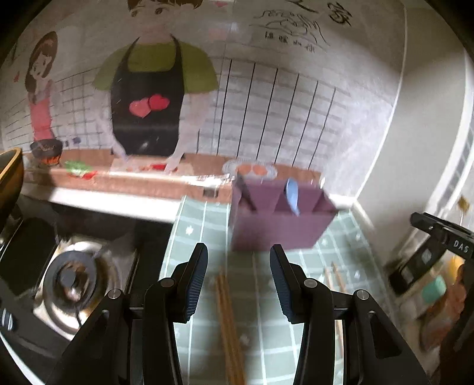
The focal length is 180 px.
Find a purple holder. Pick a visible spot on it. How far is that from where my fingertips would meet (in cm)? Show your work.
Where the fingertips would meet: pixel (237, 247), depth ≈ 13.1 cm
Purple holder: pixel (281, 228), depth ≈ 29.0 cm
Forward = object depth - fingertip depth = 29.0 - 13.1 = 15.9 cm
Right of the fingertips ≈ 7.2 cm
Down from the fingertips ≈ 1.1 cm
Total distance = √(forward² + right² + down²) = √(15.9² + 7.2² + 1.1²) = 17.5 cm
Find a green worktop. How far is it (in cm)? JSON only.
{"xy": [267, 325], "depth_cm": 22.3}
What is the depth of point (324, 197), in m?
0.333
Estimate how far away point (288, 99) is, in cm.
29.2
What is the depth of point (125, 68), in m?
0.228
